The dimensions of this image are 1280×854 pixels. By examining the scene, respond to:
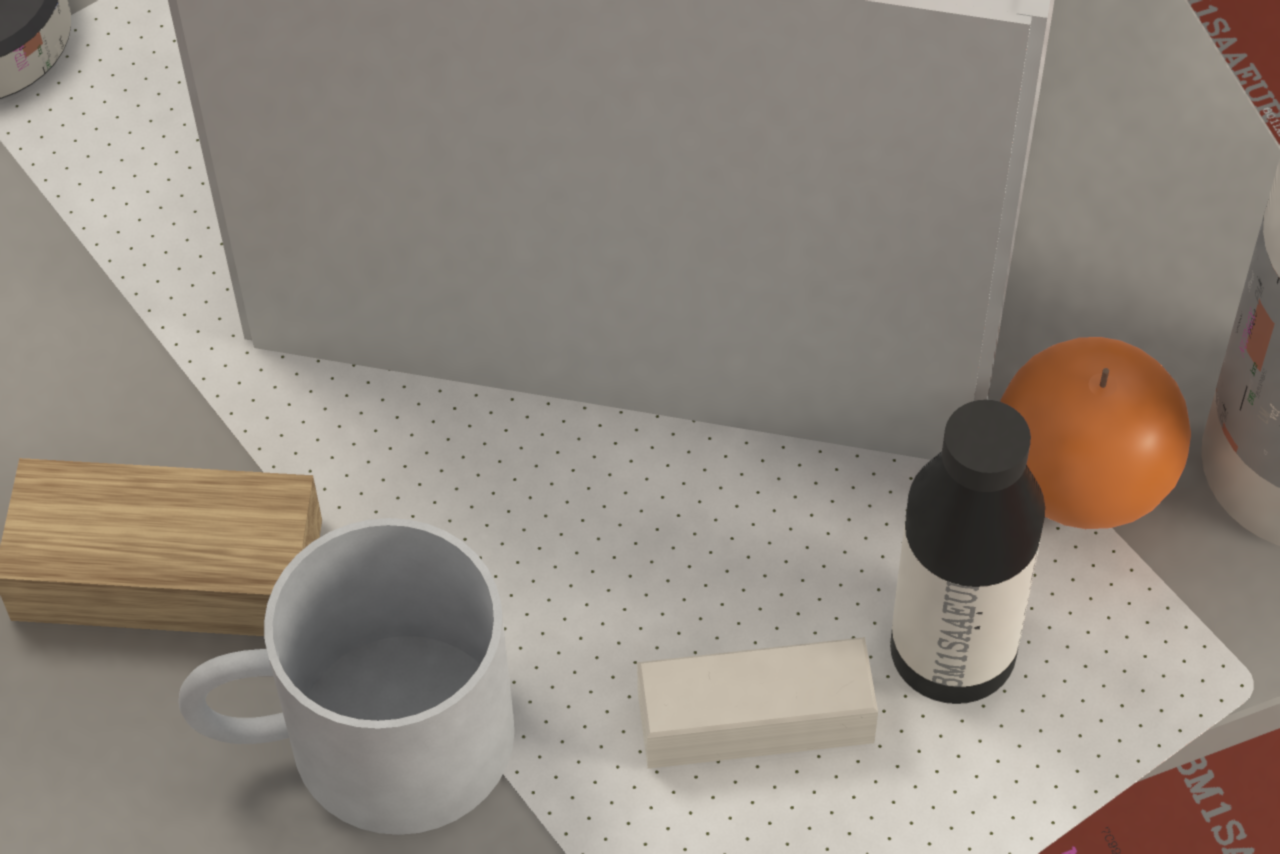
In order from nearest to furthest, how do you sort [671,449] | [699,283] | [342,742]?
1. [342,742]
2. [699,283]
3. [671,449]

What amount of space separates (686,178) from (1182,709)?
286mm

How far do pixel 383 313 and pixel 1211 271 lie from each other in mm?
351

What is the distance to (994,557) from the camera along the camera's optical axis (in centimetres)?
106.9

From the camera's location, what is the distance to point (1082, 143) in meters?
1.308

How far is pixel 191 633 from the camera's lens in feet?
3.889

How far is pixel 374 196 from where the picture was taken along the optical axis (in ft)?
3.753

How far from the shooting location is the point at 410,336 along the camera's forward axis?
48.16 inches

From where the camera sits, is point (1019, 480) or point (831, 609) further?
point (831, 609)

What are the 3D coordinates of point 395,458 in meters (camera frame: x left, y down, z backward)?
(0.100, 0.013, -1.226)

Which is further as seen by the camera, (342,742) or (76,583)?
(76,583)

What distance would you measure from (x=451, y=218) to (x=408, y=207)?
1.7cm

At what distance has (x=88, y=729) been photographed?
1164 mm

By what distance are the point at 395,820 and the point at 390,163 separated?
24.7 centimetres

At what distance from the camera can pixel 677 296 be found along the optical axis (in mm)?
1159

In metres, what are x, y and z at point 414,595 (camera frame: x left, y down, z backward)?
(0.086, 0.065, -1.149)

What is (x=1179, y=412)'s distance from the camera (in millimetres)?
1165
